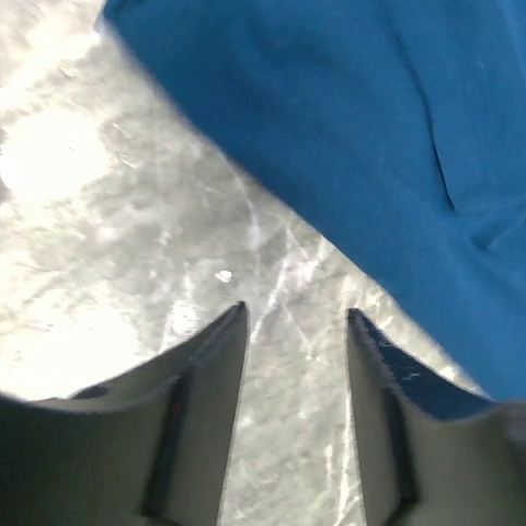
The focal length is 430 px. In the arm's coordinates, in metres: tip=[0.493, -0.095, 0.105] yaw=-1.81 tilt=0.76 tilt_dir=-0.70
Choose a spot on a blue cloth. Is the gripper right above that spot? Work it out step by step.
Blue cloth: at (449, 137)
Going straight down, the gripper lands at: (239, 265)
Offset right in the image ≈ 0.123 m
Offset up in the image ≈ 0.070 m
Image right, in the arm's axes = (cos(yaw), sin(yaw)) = (cos(-1.81), sin(-1.81)) = (-0.237, -0.972)
Image up, in the arm's axes = (-sin(yaw), cos(yaw)) = (0.972, -0.237)
Move = offset right · image right + offset up · image up = 0.123 · (-0.237, -0.972) + 0.070 · (0.972, -0.237) = (0.039, -0.136) m
Target = tip + move = (0.493, -0.095) + (0.039, -0.136) = (0.532, -0.231) m
Distance to move = √(0.039² + (-0.136)²) = 0.141 m
Lined up (within 0.02 m)? 0.141 ≥ 0.02, so no
